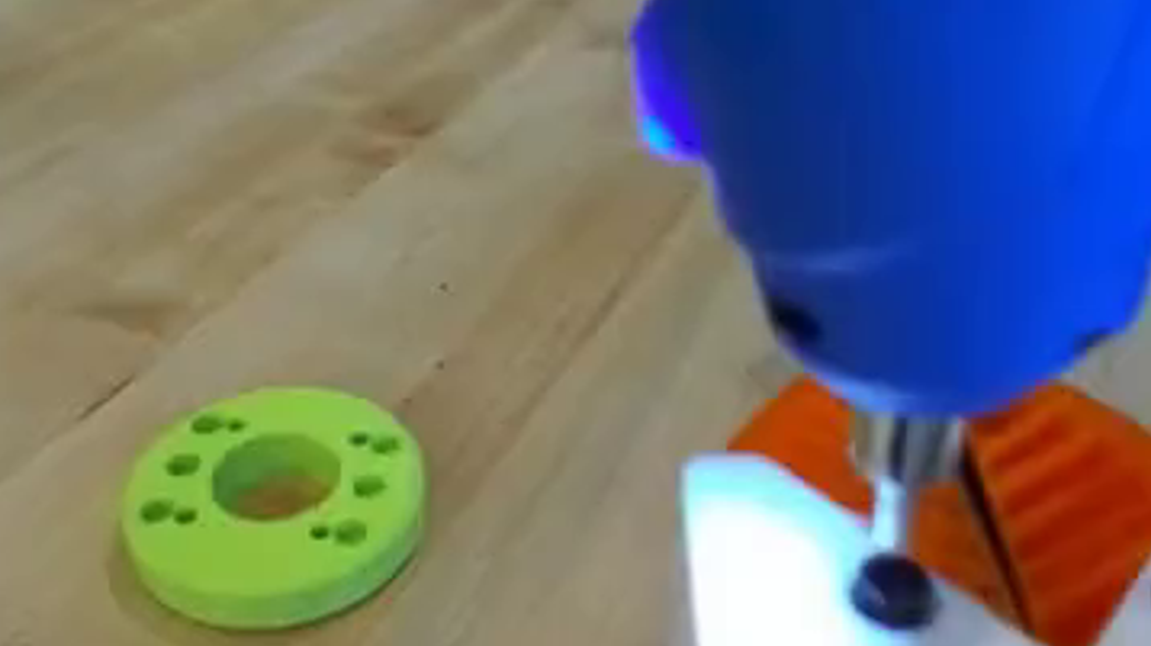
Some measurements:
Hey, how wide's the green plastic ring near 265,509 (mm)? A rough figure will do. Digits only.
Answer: 89
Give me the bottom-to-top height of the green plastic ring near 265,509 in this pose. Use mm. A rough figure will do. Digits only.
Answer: 21
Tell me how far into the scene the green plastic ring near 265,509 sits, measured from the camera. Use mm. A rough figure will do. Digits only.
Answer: 373
